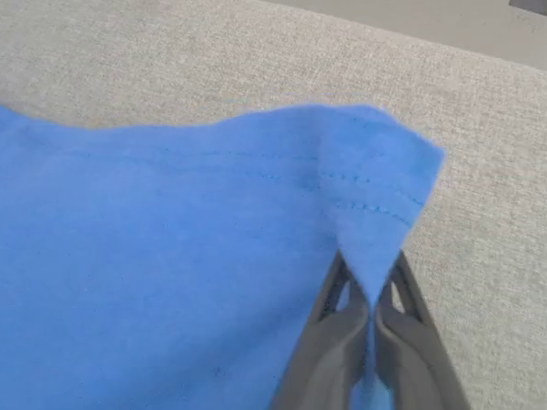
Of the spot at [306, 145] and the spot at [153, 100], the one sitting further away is the spot at [153, 100].
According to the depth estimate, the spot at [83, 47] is 247 mm from the camera.
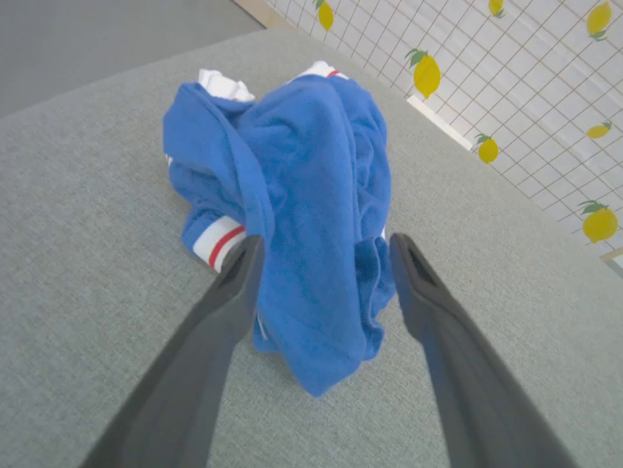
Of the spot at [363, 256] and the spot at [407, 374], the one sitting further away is the spot at [407, 374].
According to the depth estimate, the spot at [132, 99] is 255 mm from the camera.
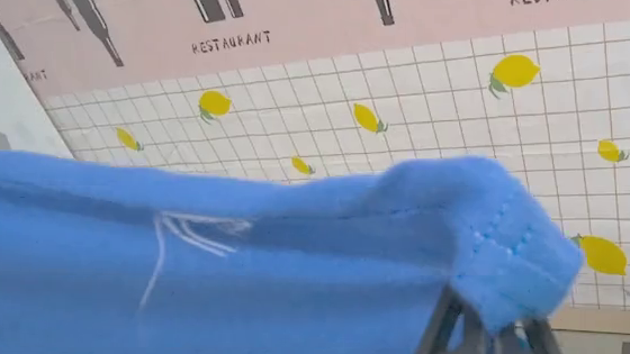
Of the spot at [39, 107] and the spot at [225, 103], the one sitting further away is the spot at [39, 107].
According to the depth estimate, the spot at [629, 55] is 706 mm from the camera.
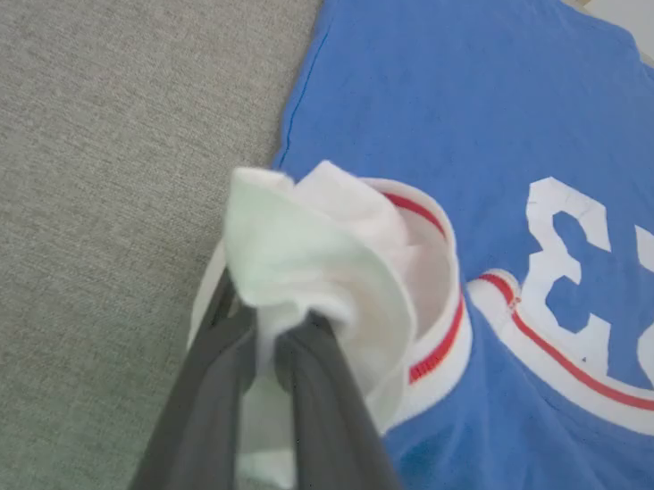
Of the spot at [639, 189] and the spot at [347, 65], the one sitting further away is the spot at [639, 189].
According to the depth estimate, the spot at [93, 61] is 138 mm from the camera.
